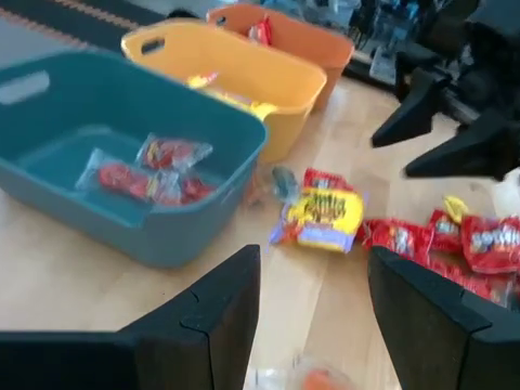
Vertical direction from the gripper's centerline to the yellow bin at (189,49) in wrist view: up
the yellow bin at (189,49) forward separation from the jaw tips along the tool axis: 15.2 inches
left-right and up-down from the gripper's centerline to the teal bin at (70,103): left by 8.5 inches, up by 1.1 inches
the yellow bin at (189,49) lateral side vs the fingertips: left
jaw tips to the teal bin at (70,103) forward along the gripper's axis: 9.5 inches
the yellow packet at (321,221) camera distance: 12.3 inches
